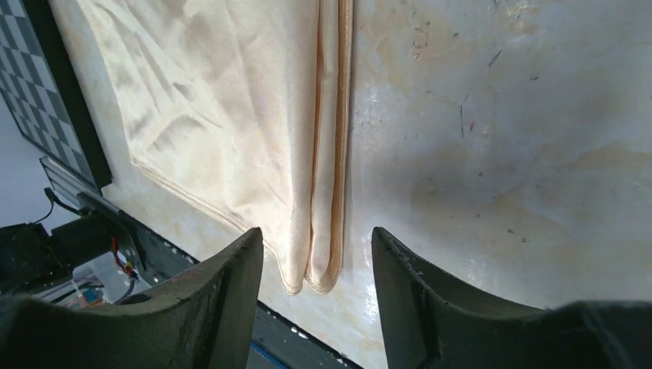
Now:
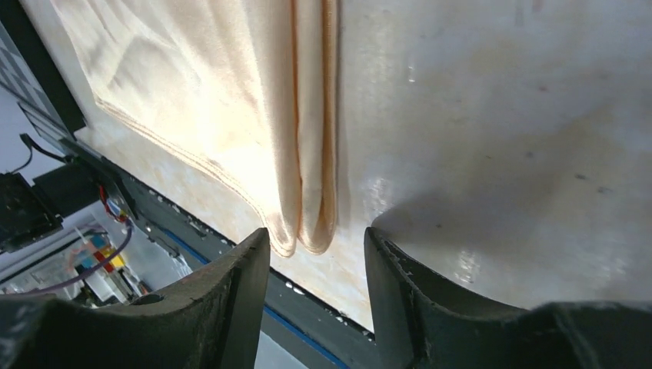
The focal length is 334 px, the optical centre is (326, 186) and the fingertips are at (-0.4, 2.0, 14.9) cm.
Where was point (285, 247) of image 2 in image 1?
[292, 285]
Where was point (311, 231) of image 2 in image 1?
[319, 274]
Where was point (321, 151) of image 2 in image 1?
[331, 207]
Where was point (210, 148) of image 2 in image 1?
[233, 203]
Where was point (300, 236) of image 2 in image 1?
[307, 276]
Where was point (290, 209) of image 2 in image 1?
[300, 251]
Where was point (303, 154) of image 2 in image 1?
[316, 209]
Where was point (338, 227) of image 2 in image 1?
[343, 270]
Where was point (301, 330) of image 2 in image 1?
out of view
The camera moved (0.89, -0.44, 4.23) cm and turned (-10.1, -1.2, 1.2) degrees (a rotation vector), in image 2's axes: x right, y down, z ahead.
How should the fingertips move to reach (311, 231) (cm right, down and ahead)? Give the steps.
Match in image 1: (319, 274)
Lens distortion: small
Without the rotation = (319, 274) rotated by (10.1, 1.2, -1.2) degrees = (327, 213)
Parallax in y = 213 - 231 = -18 px
Pixels from centre = 213 - 186 = 27 px
Depth = (focal length * move down - pixels from centre * move ahead) / parallax = (334 * (-0.44) - 27 * 4.23) / (-18) = (-146.96 - 114.21) / (-18) = -261.17 / (-18) = 14.5 cm
Right of the camera = (x - centre x) * depth / focal length = (311 - 326) * 14.5 / 334 = -0.7 cm
Down from the camera = (y - centre y) * depth / focal length = (231 - 186) * 14.5 / 334 = 2.0 cm
Offset = (right, down, depth) - fingertips = (-0.7, 2.0, 14.5) - (-0.4, 2.0, 14.9) = (-0.3, 0.0, -0.4) cm
Is that point where the fingertips would close? yes
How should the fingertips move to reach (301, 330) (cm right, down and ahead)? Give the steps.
Match in image 1: out of view, so can't triangulate
Depth ~ 27.7 cm
Right of the camera = (x - centre x) * depth / focal length = (301 - 326) * 27.7 / 334 = -2.1 cm
Down from the camera = (y - centre y) * depth / focal length = (330 - 186) * 27.7 / 334 = 11.9 cm
Offset = (right, down, depth) - fingertips = (-2.1, 11.9, 27.7) - (-0.4, 2.0, 14.9) = (-1.7, 9.9, 12.8) cm
Is that point where the fingertips would close? no
